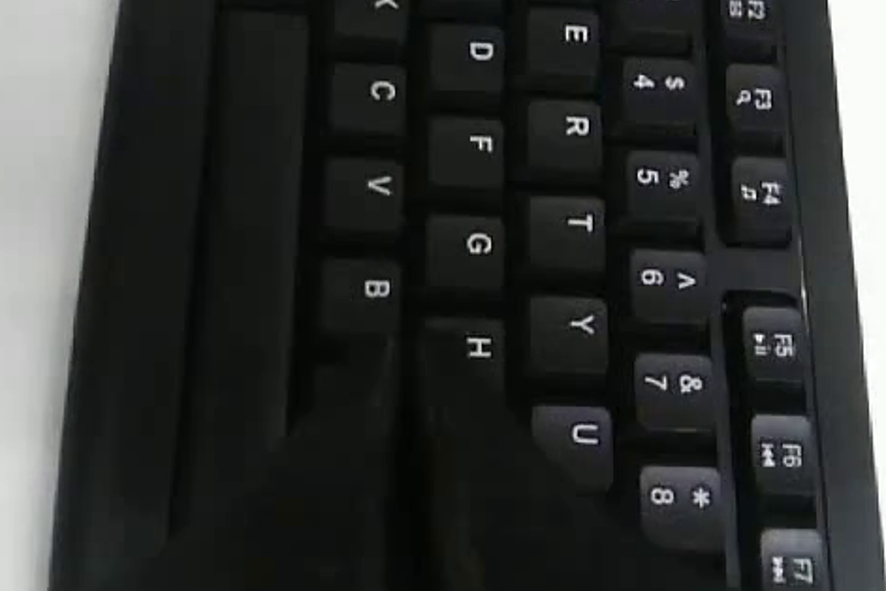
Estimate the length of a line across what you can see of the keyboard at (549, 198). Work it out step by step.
Real size ≈ 14.5 cm
Endpoints: (99, 156), (847, 226)
Size in pixels = √((847 − 99)² + (226 − 156)²) = 751 px
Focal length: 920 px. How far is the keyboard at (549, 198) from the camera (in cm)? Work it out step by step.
Depth = focal length × real size ÷ size in pixels = 920 × 14.5 ÷ 751 = 17.8 cm
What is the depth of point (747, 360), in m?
0.169
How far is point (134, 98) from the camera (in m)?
0.179
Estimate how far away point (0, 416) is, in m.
0.172
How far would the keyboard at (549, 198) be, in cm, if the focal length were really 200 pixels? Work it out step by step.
Depth = focal length × real size ÷ size in pixels = 200 × 14.5 ÷ 751 = 3.9 cm
